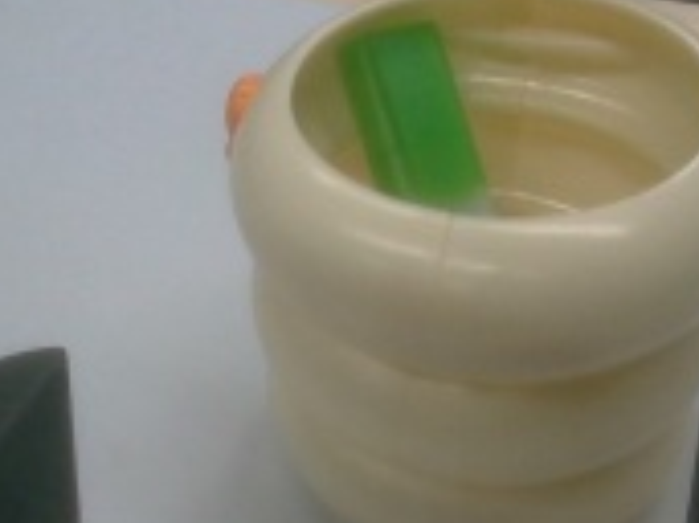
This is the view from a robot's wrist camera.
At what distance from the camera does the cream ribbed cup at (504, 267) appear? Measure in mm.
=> Maybe 142 mm.
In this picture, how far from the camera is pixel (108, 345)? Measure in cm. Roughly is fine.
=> Depth: 26 cm.
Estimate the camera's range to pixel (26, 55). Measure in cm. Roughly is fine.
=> It's roughly 38 cm from the lens.
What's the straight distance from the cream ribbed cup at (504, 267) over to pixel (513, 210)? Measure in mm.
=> Approximately 93 mm.
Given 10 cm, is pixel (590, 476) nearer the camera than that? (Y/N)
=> N
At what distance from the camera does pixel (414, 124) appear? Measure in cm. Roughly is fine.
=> Somewhere near 20 cm.
